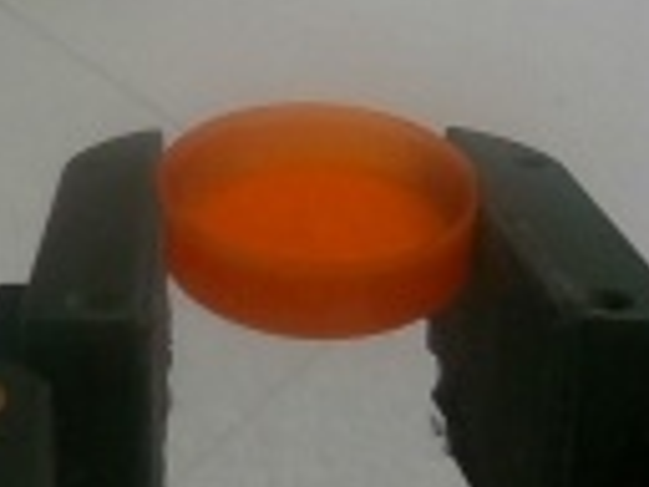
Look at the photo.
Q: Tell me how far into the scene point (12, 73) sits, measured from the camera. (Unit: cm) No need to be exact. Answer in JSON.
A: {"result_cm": 22}
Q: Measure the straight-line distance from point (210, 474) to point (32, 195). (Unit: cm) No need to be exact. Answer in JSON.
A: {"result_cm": 6}
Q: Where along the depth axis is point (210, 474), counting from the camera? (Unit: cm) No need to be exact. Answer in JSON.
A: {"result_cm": 16}
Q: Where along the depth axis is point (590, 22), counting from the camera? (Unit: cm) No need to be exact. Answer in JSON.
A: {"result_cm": 24}
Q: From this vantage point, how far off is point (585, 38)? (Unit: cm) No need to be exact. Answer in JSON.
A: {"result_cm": 24}
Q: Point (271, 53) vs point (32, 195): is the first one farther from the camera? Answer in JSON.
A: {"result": true}
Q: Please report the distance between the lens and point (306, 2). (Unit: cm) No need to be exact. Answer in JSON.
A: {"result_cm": 24}
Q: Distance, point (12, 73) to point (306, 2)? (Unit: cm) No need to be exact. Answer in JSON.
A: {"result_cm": 7}
